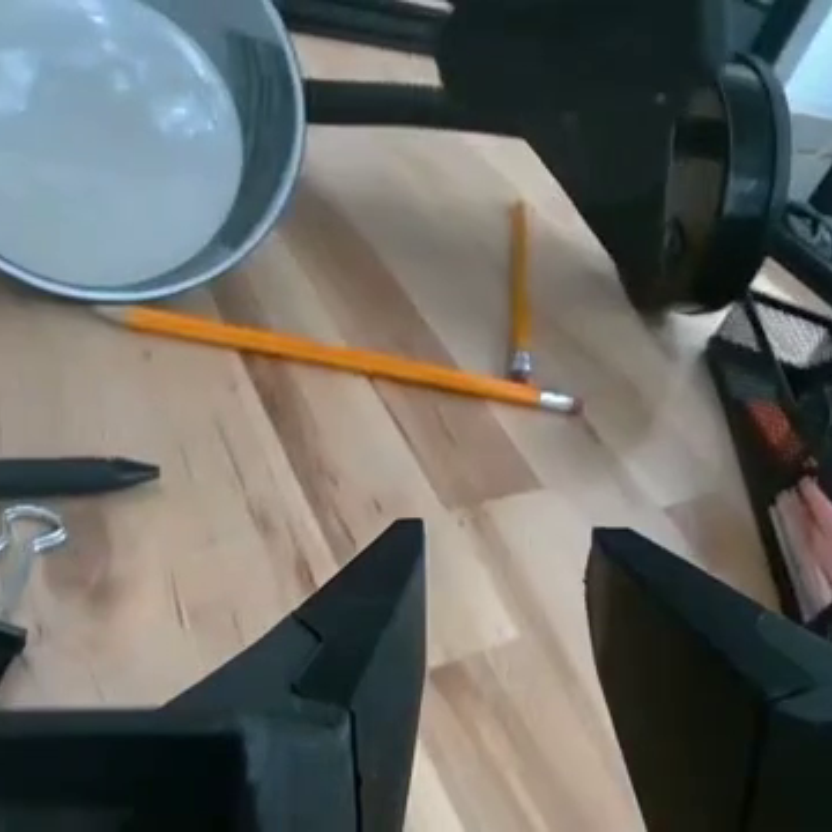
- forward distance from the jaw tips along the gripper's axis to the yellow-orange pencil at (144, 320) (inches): 6.2
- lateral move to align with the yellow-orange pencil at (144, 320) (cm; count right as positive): -11.5
